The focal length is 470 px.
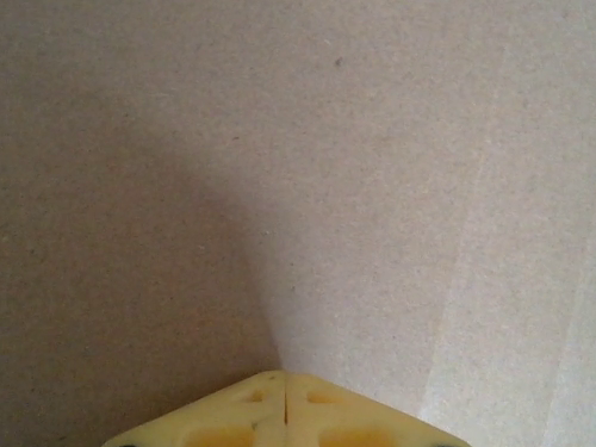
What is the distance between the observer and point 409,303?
0.112 meters

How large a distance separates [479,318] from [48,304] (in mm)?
101

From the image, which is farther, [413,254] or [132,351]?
[413,254]

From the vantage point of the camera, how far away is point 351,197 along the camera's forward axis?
0.102 metres

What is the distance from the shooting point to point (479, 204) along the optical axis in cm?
12.1

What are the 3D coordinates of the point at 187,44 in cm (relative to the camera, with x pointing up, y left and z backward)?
(3.1, 1.9, -8.2)

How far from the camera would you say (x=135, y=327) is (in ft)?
0.268

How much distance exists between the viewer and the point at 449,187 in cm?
11.5

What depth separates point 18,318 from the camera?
0.239ft

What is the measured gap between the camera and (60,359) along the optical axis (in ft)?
0.250

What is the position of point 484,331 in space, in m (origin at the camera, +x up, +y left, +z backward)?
(-0.028, -0.048, -0.125)

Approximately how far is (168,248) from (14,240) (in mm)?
25

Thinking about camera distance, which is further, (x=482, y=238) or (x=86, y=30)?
(x=482, y=238)

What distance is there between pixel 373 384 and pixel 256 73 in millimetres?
73

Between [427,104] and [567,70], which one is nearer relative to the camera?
[427,104]

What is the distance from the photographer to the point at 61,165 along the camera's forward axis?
2.91 inches

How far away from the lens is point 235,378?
0.092 metres

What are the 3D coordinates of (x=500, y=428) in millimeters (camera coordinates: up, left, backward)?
(-56, -56, -132)

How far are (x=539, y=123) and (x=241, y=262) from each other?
0.091m

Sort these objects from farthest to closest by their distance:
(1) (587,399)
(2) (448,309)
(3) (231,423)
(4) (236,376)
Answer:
(1) (587,399)
(2) (448,309)
(4) (236,376)
(3) (231,423)

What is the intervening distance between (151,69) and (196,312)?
4.4cm

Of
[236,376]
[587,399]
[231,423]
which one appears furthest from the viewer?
[587,399]

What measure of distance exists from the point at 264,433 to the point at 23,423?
0.041 metres
